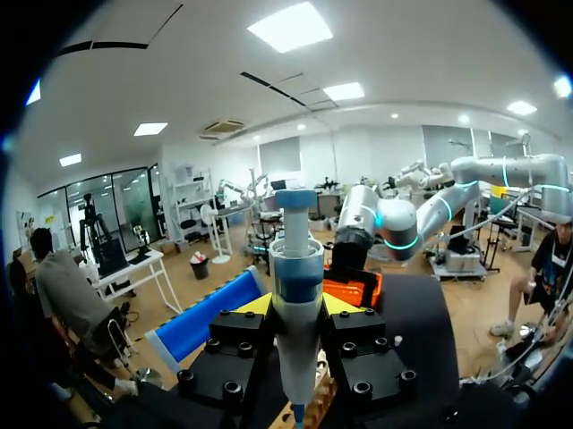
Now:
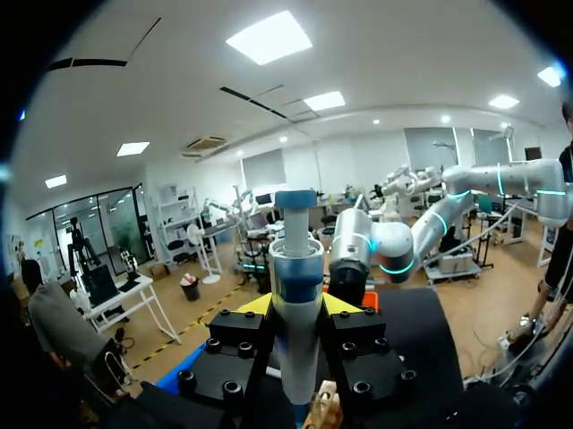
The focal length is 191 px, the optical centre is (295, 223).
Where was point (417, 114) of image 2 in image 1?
[436, 112]
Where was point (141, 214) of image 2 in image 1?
[154, 194]
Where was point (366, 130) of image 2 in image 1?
[384, 124]
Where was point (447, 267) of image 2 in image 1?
[453, 266]
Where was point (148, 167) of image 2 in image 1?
[165, 148]
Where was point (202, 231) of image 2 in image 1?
[216, 211]
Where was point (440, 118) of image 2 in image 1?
[458, 118]
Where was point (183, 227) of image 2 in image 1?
[196, 207]
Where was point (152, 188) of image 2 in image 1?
[168, 168]
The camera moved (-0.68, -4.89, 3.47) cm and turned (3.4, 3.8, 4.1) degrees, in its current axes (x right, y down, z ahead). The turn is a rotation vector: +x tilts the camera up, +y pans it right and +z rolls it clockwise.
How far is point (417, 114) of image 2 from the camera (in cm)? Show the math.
In image 1: (436, 112)
Lens distortion: too large to triangulate
Depth by eye ≈ 300.1 cm
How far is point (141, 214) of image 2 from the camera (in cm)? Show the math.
In image 1: (154, 194)
Lens distortion: too large to triangulate
Depth by eye ≈ 422.6 cm
